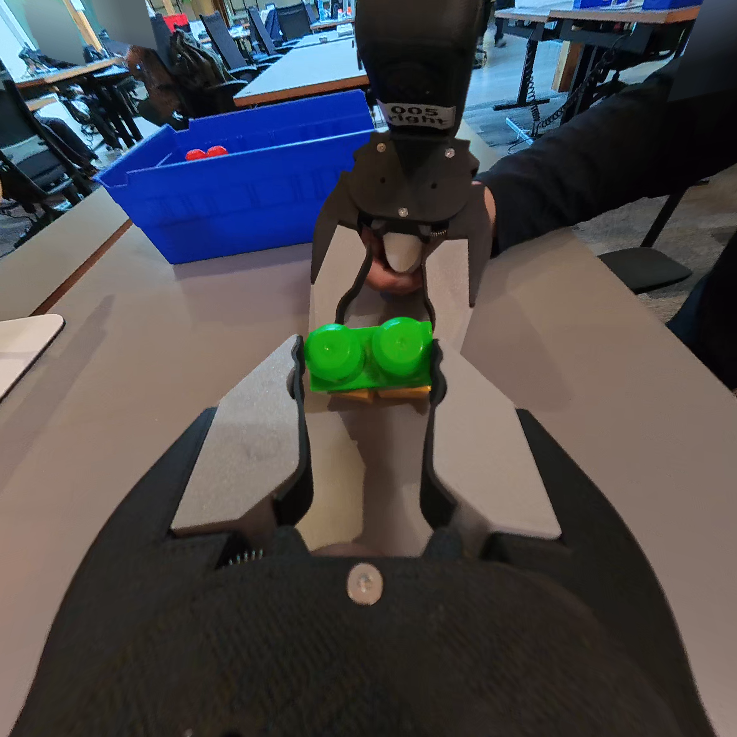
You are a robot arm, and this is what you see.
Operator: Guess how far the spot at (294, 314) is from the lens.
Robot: around 29.0 centimetres
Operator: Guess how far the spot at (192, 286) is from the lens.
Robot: around 34.5 centimetres
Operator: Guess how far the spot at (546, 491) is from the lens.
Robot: around 6.8 centimetres
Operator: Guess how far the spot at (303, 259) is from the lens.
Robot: around 35.2 centimetres
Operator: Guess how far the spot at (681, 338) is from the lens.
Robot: around 34.4 centimetres
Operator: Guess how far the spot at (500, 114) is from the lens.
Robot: around 314.3 centimetres
